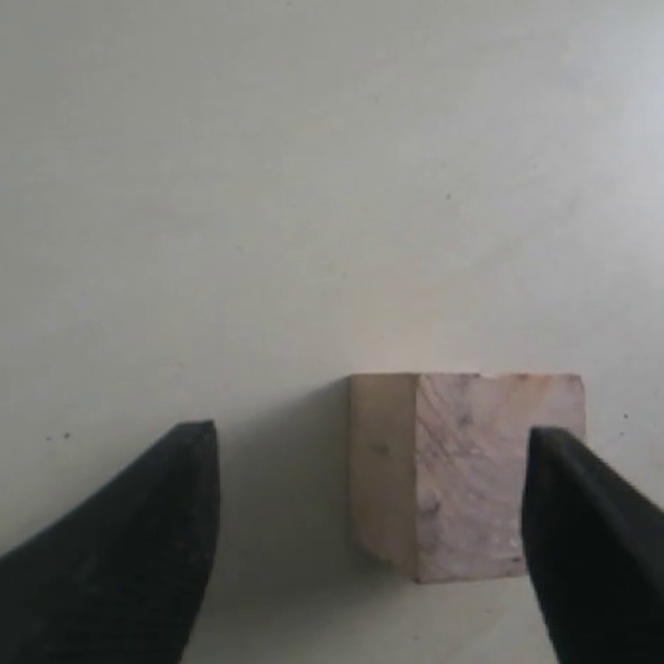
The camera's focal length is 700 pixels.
Give the depth of the smallest wood cube relative to the camera. (in inches) Just the number.
=> 5.5
Relative to my fingertips, how far to the side is the smallest wood cube, in inches? Just the number. Use signs: + is right.
=> 0.4
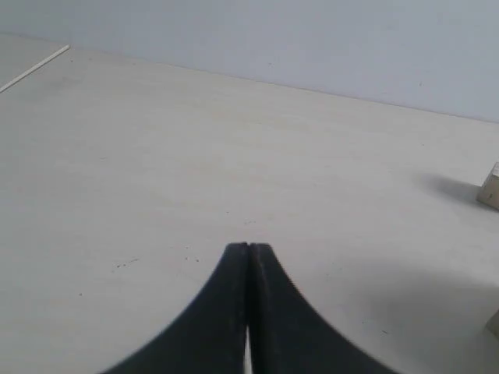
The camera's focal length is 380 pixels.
Give the depth of the smallest pale cube at (487,196) relative to the camera. (in inches) Just the number.
=> 17.9
Relative to my fingertips, how far to the side is the smallest pale cube at (487,196), in inches? Just the number. Use signs: + is right.
=> 11.0
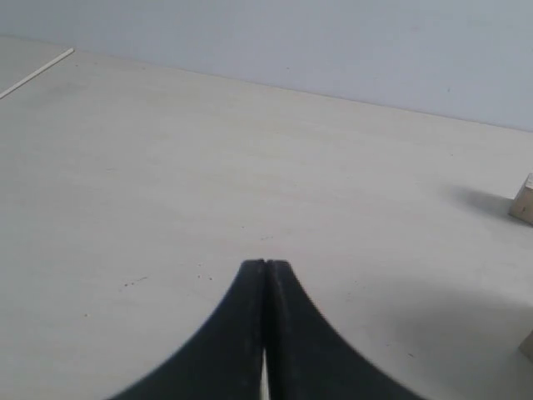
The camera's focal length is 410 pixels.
Give the depth of the smallest pale cube at (520,210) relative to the camera. (in inches) Just the number.
=> 17.8
Relative to my fingertips, how far to the side is the smallest pale cube at (520,210), in inches? Just the number. Use signs: + is right.
=> 11.0
